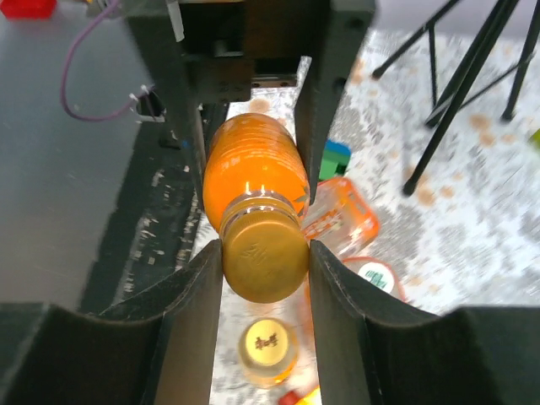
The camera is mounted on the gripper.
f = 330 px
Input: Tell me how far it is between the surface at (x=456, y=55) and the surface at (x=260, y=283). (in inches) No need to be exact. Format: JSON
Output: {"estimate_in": 30}
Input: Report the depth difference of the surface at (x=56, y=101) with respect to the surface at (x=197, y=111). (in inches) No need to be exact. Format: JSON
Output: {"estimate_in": 18}
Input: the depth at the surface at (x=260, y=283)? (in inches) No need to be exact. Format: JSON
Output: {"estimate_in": 6}
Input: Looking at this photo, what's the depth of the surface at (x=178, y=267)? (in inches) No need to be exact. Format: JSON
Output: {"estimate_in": 19}
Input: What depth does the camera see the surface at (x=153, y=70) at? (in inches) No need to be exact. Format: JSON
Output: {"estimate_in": 6}
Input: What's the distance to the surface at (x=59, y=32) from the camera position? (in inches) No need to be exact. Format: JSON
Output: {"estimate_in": 29}
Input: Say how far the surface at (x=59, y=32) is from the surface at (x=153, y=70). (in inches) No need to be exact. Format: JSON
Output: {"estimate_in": 30}
